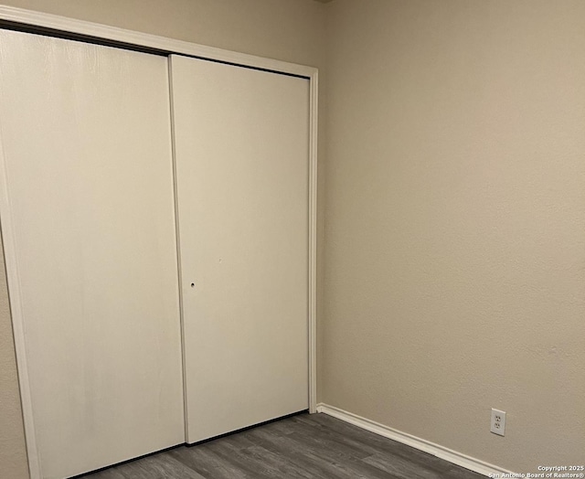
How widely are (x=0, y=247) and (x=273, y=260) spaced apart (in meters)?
1.36

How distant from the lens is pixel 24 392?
222cm

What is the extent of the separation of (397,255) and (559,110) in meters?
1.02

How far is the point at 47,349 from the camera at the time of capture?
2.29 m

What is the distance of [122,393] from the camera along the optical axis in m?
2.51

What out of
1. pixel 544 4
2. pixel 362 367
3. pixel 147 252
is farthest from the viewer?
pixel 362 367

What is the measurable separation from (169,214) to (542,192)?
5.54ft

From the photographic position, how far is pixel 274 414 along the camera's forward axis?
10.0 ft

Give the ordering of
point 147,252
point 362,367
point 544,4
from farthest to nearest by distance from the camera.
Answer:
point 362,367, point 147,252, point 544,4

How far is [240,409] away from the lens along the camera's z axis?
9.53 ft

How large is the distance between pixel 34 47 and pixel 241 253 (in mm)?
1344

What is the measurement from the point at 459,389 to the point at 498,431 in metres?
0.25

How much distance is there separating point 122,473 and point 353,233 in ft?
5.50

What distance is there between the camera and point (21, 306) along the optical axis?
221cm

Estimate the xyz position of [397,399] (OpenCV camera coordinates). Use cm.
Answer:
(56, 85, 283)

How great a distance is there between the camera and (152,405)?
261cm

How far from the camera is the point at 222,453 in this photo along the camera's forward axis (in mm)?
2672

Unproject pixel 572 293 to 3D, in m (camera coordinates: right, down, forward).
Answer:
(1.14, 0.22, 2.14)

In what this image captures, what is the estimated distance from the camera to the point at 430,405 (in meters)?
2.68

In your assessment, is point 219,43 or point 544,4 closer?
point 544,4

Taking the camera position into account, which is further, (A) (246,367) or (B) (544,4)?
(A) (246,367)

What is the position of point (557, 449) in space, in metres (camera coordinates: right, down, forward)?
(1.12, 0.89, 2.23)

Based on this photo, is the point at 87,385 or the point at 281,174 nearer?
the point at 87,385
